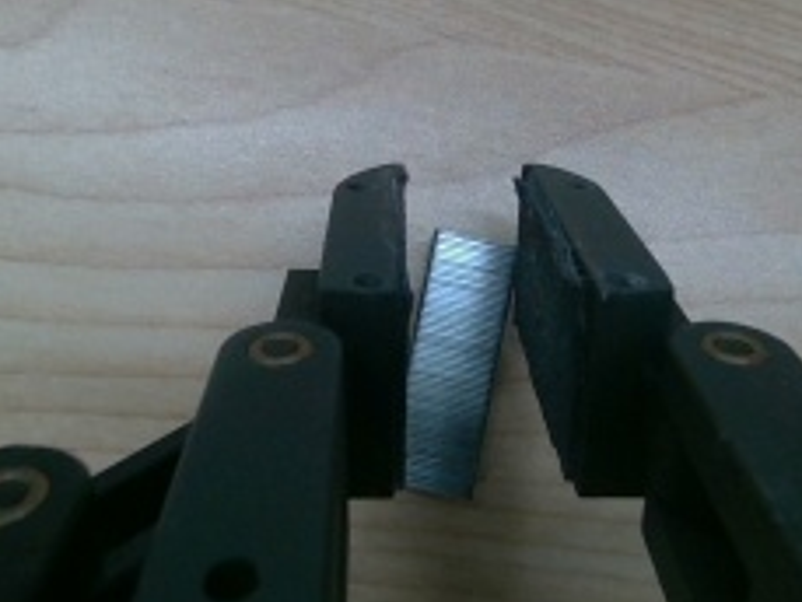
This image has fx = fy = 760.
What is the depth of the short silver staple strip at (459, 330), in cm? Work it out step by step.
True size ≈ 3.5 cm
Opposite edges: (429, 495), (476, 240)
Size in pixels = √((476 - 429)² + (495 - 240)²) = 259 px
Depth = focal length × true size / size in pixels = 760 × 3.5 / 259 = 10.3 cm
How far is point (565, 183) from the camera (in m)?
0.09
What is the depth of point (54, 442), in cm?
11.1
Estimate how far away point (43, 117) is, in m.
0.12
